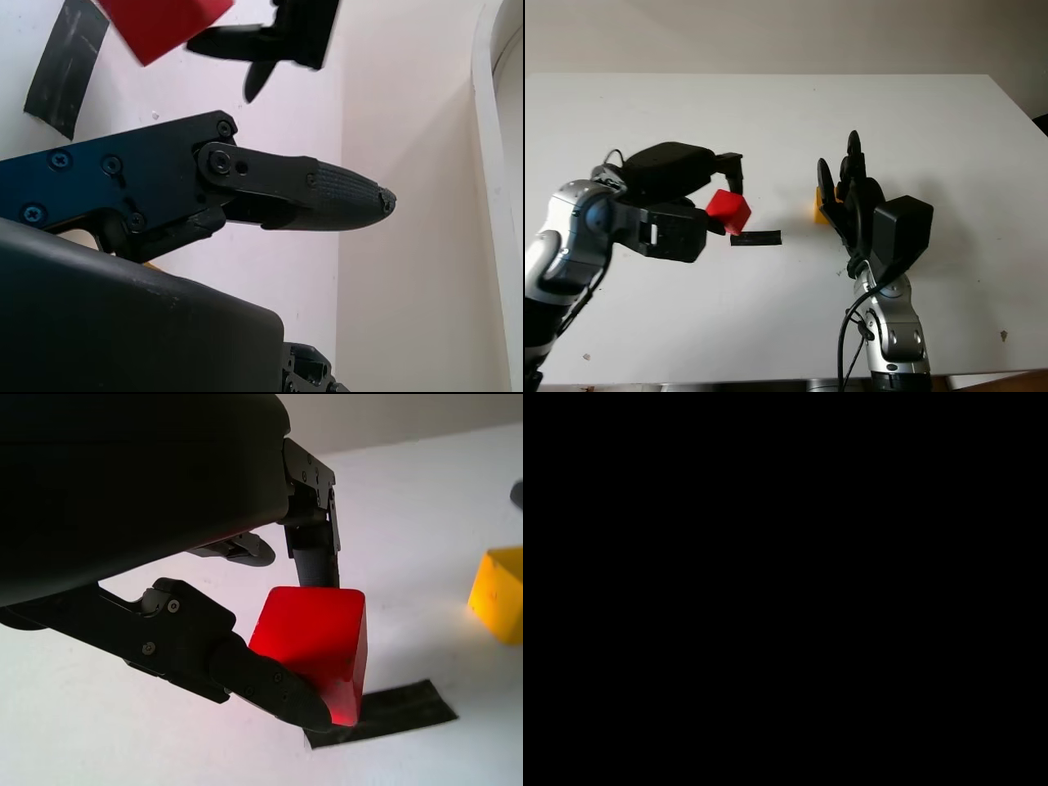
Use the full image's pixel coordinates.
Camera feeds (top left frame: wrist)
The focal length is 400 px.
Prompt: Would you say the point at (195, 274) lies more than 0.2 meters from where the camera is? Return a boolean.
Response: True

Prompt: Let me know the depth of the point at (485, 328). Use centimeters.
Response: 64.5 centimeters.

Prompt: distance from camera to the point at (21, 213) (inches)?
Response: 2.7 inches.

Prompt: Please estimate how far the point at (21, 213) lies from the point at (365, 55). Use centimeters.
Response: 93.2 centimeters.

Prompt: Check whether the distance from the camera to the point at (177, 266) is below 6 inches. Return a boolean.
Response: False

